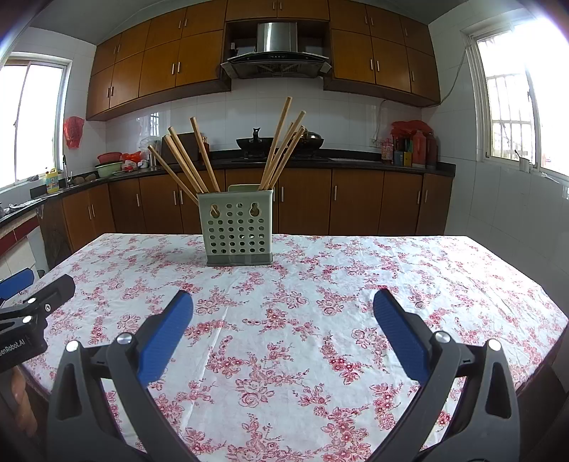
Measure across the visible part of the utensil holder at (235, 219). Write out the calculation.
Actual span ≈ 12.8 cm
Edges: (201, 225), (271, 224)
Span in the image = sqrt((271 - 201)^2 + (225 - 224)^2) = 70 px
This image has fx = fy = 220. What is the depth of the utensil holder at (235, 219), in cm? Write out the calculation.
Distance from the camera = focal length * actual span / span in the image = 220 * 12.8 / 70 = 40.2 cm
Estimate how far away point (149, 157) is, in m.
1.847
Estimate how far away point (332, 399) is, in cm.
16.1
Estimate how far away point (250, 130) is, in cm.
189.1
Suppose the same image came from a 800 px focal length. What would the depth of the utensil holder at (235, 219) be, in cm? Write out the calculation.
Distance from the camera = focal length * actual span / span in the image = 800 * 12.8 / 70 = 146.3 cm
